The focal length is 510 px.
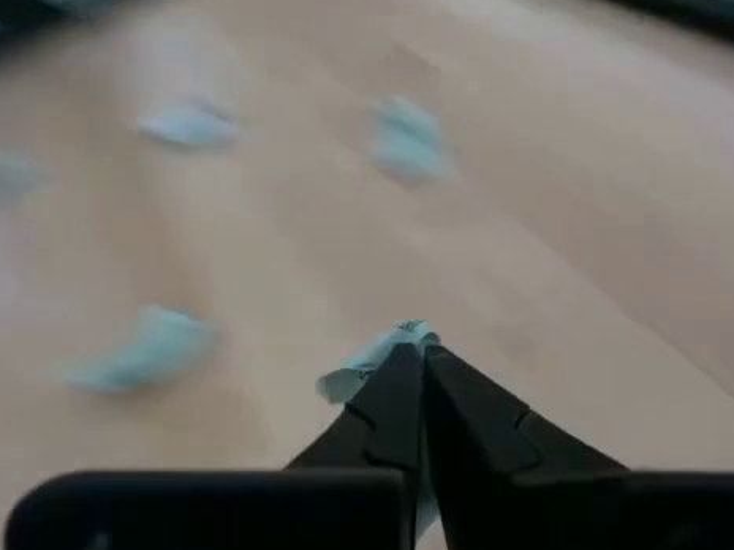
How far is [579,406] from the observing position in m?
0.183

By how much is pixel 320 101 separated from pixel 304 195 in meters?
0.100

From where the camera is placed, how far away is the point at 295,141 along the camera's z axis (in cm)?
34.1

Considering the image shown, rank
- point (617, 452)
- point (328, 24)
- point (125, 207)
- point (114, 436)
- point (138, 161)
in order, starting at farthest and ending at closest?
point (328, 24) → point (138, 161) → point (125, 207) → point (114, 436) → point (617, 452)

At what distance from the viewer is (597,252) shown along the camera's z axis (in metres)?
0.223

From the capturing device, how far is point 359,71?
379mm

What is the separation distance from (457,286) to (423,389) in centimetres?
14.8

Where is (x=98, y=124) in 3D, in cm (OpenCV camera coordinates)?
(-22.9, -12.9, 43.5)

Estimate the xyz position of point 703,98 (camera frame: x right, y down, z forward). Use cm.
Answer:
(17.7, -9.3, 26.8)

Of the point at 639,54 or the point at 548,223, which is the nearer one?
the point at 548,223

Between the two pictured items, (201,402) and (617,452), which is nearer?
(617,452)

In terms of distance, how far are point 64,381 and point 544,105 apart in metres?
0.300

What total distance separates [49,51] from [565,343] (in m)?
0.640

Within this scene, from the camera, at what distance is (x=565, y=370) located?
19.3 centimetres

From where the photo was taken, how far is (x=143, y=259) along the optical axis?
300 millimetres

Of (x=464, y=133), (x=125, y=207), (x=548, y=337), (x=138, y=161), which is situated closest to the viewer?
(x=548, y=337)

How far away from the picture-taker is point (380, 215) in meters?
0.274

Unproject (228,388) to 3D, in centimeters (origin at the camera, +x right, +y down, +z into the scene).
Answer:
(-6.1, 5.0, 22.6)

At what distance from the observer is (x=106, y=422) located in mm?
231

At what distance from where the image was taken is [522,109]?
0.986 feet

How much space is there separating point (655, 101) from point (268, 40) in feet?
1.074

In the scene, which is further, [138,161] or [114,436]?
[138,161]

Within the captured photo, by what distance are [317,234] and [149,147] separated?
191 millimetres
